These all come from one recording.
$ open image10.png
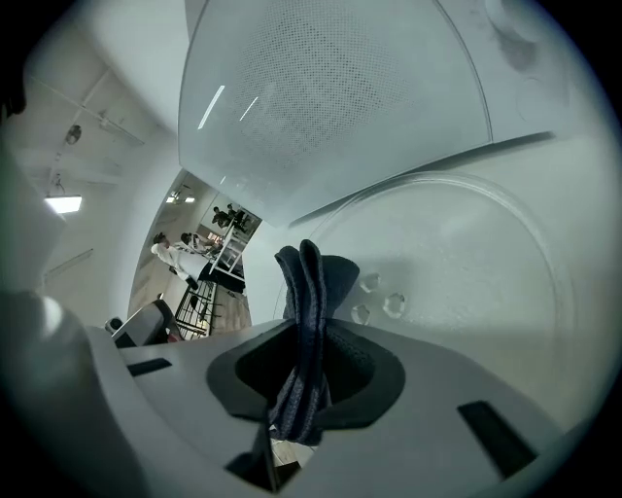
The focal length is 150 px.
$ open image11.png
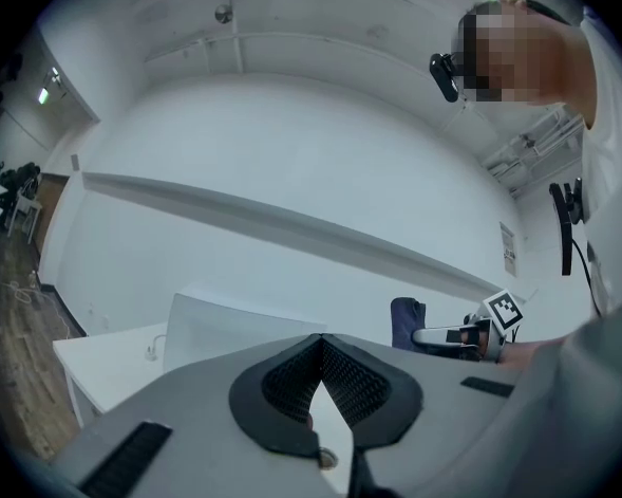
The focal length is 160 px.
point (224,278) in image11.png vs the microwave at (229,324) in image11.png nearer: the microwave at (229,324) in image11.png
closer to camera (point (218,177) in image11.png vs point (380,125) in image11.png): point (218,177) in image11.png
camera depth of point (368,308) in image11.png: 916 mm
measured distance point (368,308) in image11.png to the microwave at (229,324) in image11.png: 809 mm
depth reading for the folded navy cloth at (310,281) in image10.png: 92 mm
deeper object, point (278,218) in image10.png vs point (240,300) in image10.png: point (240,300) in image10.png
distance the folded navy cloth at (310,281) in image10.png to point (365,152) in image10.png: 128 mm
